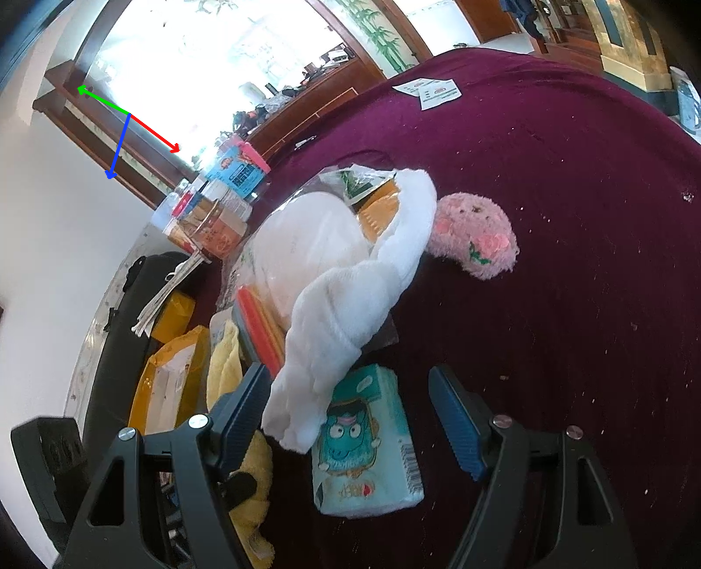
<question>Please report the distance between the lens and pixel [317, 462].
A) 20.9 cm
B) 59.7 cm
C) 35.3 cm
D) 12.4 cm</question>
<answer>D)</answer>
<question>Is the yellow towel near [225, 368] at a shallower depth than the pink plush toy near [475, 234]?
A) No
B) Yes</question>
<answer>A)</answer>
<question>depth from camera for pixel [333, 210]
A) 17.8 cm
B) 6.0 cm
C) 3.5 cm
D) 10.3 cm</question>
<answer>A)</answer>
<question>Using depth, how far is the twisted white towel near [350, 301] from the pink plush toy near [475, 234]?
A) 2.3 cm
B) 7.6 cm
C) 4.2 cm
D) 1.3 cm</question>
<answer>B)</answer>
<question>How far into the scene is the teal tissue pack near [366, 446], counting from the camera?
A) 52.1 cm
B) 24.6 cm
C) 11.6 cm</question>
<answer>C)</answer>
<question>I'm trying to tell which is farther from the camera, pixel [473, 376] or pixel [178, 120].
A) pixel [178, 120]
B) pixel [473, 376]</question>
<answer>A)</answer>
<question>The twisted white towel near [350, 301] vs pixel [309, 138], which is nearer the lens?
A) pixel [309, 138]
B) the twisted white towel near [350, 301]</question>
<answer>B)</answer>
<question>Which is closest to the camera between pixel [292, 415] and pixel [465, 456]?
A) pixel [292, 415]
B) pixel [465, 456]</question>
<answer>B)</answer>
